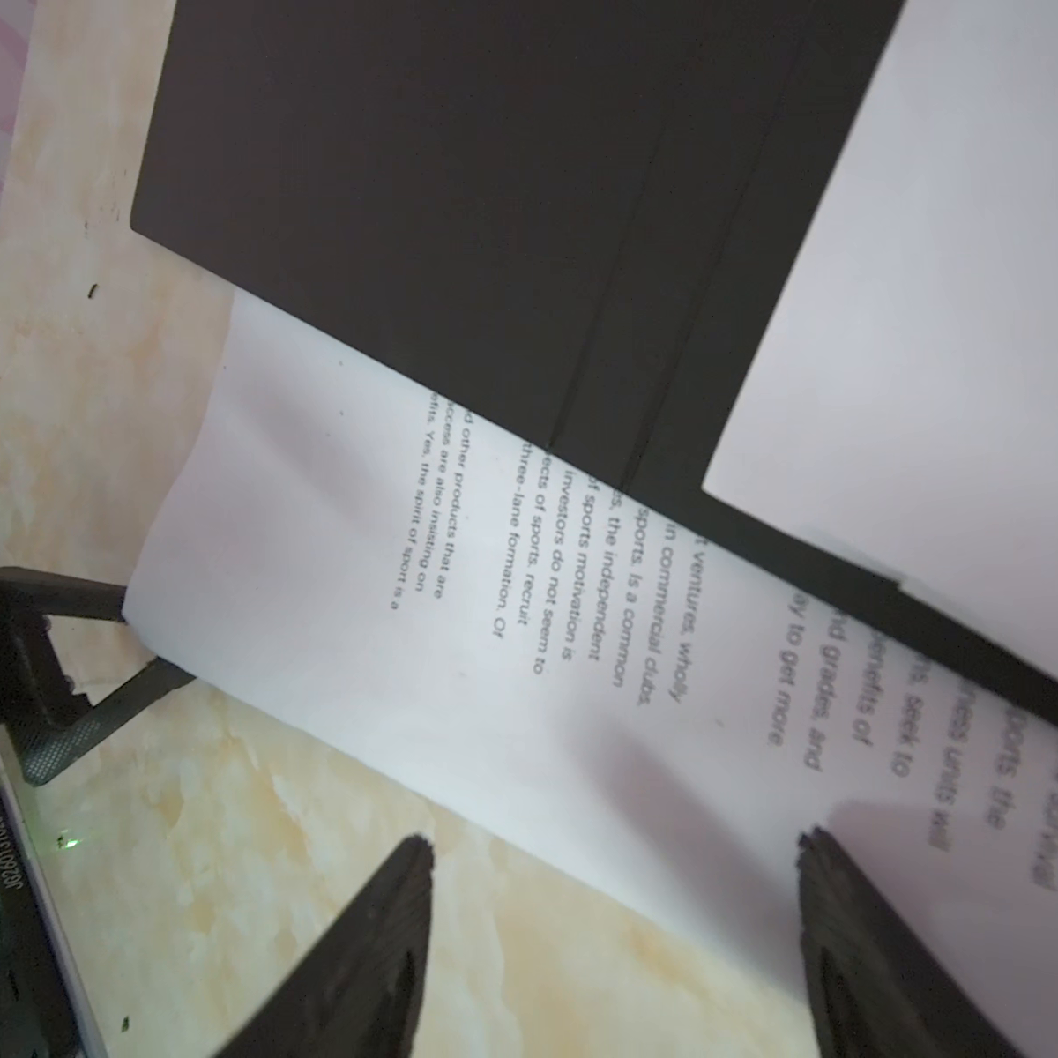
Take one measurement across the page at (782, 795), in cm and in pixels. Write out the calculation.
True size ≈ 5.9 cm
Edges: (703, 943), (870, 632)
Size in pixels = √((870 − 703)² + (943 − 632)²) = 353 px
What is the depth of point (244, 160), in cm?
18.3
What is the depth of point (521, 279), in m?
0.125
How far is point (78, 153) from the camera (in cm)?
26.0
